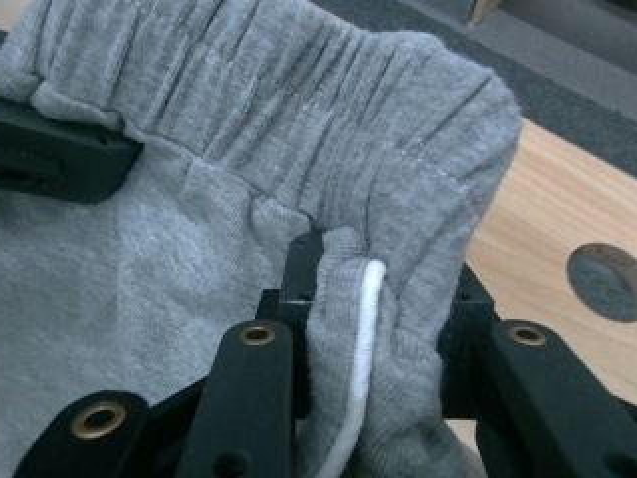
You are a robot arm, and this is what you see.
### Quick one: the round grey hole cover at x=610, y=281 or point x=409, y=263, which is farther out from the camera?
It's the round grey hole cover at x=610, y=281.

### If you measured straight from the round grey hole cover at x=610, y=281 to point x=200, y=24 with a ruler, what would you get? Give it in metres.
roughly 0.26 metres

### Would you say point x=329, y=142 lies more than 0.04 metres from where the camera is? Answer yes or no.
Yes

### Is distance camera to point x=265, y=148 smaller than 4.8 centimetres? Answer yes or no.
No

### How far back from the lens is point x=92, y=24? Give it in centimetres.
Estimated at 8 centimetres.

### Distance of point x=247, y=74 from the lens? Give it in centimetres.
That's 9 centimetres.

